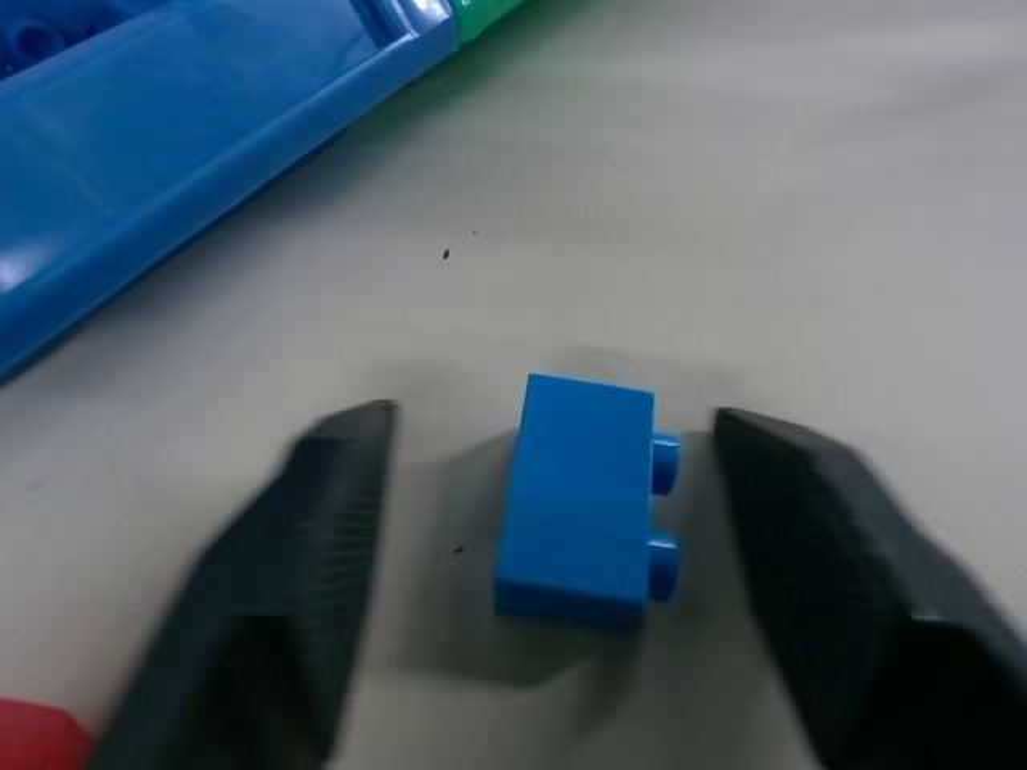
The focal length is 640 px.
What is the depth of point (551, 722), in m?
0.082
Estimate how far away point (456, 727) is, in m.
0.080
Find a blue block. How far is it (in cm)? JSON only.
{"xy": [583, 557], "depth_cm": 8.2}
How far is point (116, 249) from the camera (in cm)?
9.4
